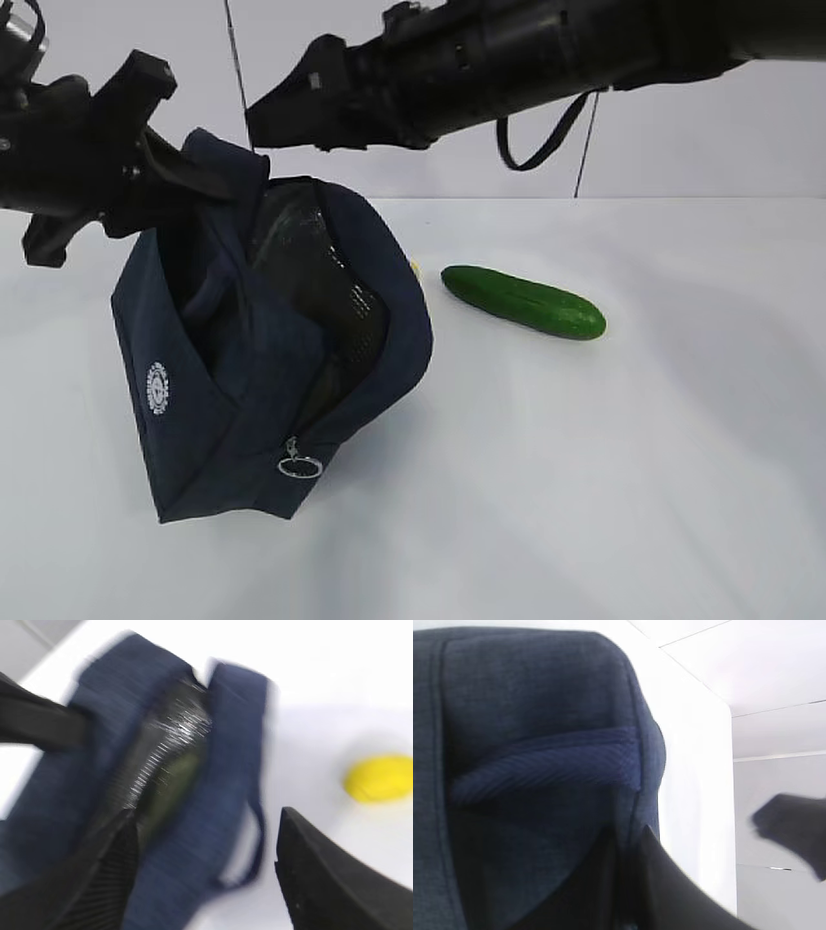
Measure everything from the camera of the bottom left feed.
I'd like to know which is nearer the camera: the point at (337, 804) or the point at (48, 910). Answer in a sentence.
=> Comparing the point at (337, 804) and the point at (48, 910), the smaller distance from the camera belongs to the point at (48, 910).
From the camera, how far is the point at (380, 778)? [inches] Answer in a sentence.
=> In camera coordinates, the point at (380, 778) has a depth of 14.0 inches.
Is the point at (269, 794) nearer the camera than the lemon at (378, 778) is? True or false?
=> False
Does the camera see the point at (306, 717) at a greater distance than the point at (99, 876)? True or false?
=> True
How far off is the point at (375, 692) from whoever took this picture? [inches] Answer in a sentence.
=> The distance from the camera to the point at (375, 692) is 17.9 inches.
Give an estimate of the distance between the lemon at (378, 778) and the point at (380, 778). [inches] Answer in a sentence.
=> The segment joining the lemon at (378, 778) and the point at (380, 778) has a length of 0.1 inches.
